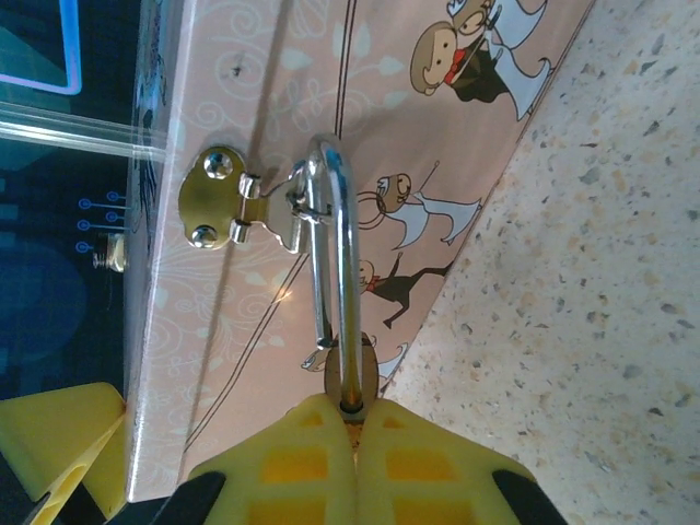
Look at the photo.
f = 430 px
Prompt: How far from the camera would you say the padlock at (x=352, y=377) is? Use centimetres. A rough figure will do. Just the number.
Response: 9

Prompt: how far the spot at pixel (x=266, y=73) from the padlock at (x=352, y=377)
Use centimetres. A rough figure will do. Just the number.
Response: 6

Prompt: Would you say the brass hasp at (x=224, y=202) sits under 5 centimetres away from the camera?
Response: No.

Prompt: Estimate the distance from the camera to the spot at pixel (x=550, y=62). Use centimetres. A rough figure will do. Just the number.
Response: 10

Prompt: which is deeper the spot at pixel (x=266, y=73) or the spot at pixel (x=510, y=354)
Response: spot at pixel (x=510, y=354)

Prompt: Please verify whether the lens is less than 5.9 centimetres from the spot at pixel (x=423, y=238).
Response: No.

Prompt: Given 6 centimetres, is the spot at pixel (x=243, y=142) nearer the camera than that?
Response: No.

